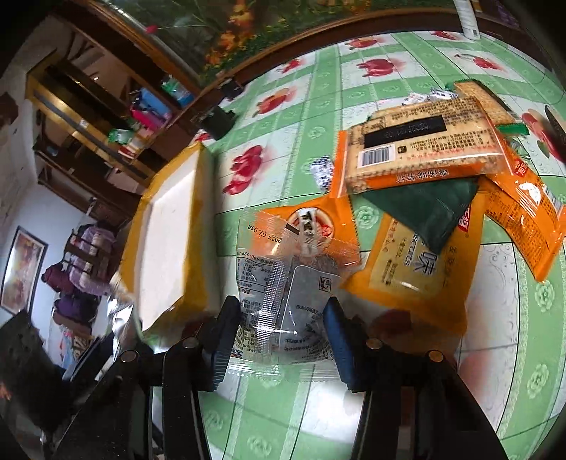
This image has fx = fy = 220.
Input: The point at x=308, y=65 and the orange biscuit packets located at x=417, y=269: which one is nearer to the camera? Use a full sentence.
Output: For the point at x=308, y=65 versus the orange biscuit packets located at x=417, y=269, closer to the camera is the orange biscuit packets located at x=417, y=269.
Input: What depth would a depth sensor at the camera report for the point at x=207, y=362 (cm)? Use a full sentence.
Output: Relative to the camera, the point at x=207, y=362 sits at a depth of 7.0 cm.
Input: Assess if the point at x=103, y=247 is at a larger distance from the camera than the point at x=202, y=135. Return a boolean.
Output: true
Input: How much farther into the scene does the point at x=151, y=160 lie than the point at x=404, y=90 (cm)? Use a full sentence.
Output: The difference in camera distance, the point at x=151, y=160 minus the point at x=404, y=90, is 158.1 cm.
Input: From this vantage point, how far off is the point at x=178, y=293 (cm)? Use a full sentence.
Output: The camera is separated from the point at x=178, y=293 by 24.1 cm.
